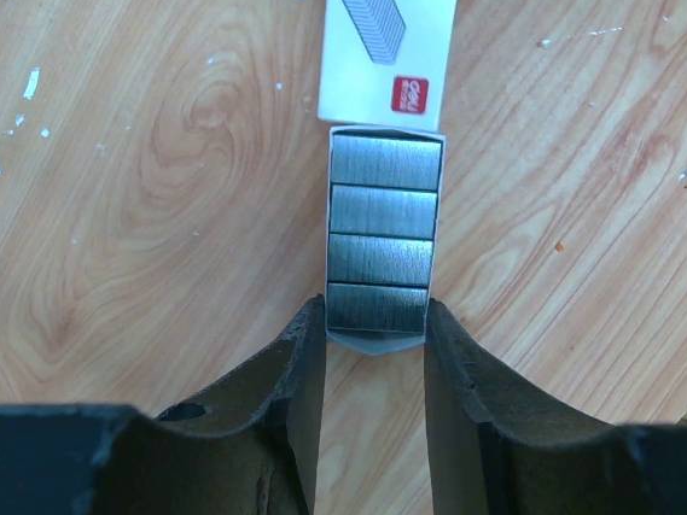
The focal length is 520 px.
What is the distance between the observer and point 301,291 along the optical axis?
15.3 centimetres

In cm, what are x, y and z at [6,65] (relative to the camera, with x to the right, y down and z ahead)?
(-9.2, -5.2, 14.8)

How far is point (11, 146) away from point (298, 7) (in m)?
0.089

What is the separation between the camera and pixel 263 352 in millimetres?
104

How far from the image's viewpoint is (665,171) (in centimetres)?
13.8

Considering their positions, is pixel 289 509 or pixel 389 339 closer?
pixel 289 509

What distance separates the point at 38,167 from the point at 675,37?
0.179 meters

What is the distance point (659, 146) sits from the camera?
0.137m

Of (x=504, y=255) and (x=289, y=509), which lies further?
(x=504, y=255)

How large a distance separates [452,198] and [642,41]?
0.215 ft

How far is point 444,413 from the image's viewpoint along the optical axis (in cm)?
8.9

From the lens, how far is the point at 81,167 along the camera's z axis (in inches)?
5.96

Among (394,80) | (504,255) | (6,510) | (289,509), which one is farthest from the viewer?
(504,255)

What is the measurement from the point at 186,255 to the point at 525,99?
0.343ft

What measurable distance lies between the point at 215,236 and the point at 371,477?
3.45 inches

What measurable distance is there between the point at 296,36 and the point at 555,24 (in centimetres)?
6.9

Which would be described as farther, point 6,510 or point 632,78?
point 632,78

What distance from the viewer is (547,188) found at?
0.464ft

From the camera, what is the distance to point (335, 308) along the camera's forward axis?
13.7cm

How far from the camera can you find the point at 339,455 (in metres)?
0.162

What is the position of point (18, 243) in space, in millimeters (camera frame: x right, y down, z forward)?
(-94, -4, 157)

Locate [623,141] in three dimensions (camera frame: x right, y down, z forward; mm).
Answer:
(77, -32, 137)

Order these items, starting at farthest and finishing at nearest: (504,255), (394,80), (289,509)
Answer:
(504,255) > (394,80) > (289,509)
